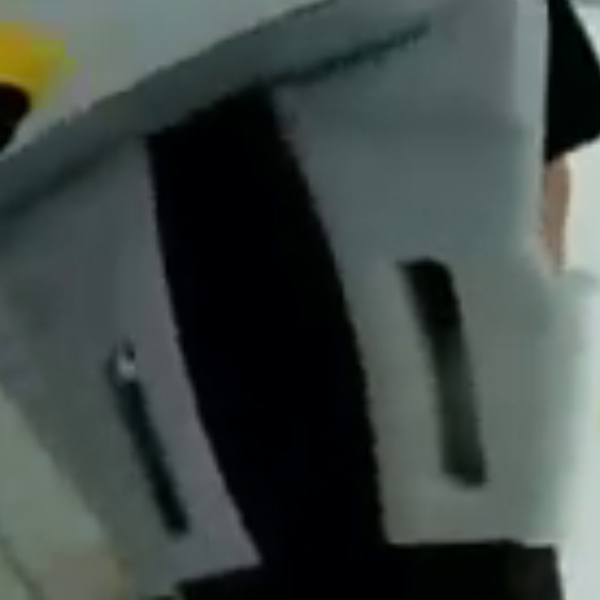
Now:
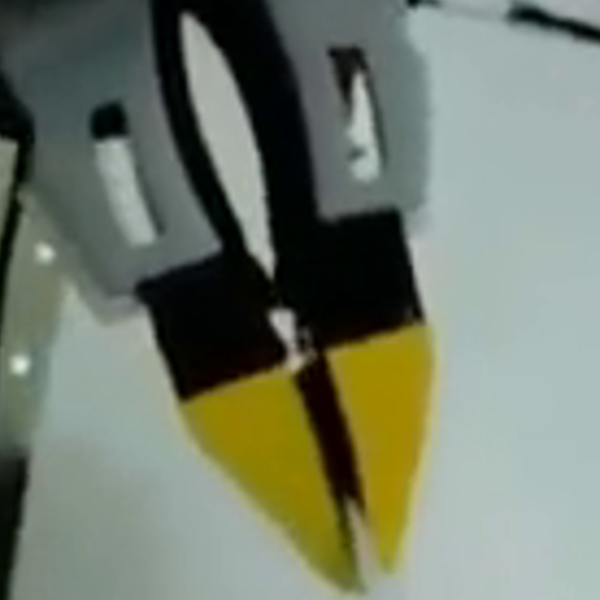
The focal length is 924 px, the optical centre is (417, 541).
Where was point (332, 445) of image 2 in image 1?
moved
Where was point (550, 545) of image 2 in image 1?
out of view
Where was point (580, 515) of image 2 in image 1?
out of view
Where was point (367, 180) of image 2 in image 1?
moved
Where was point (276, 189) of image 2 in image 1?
moved
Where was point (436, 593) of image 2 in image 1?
out of view
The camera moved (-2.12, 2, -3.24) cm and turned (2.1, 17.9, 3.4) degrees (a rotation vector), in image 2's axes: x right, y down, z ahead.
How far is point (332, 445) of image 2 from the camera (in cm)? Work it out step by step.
Match in image 1: it moved, so can't triangulate
Depth ≈ 16.9 cm
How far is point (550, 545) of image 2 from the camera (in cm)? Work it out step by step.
Match in image 1: out of view, so can't triangulate
Depth ≈ 31.8 cm
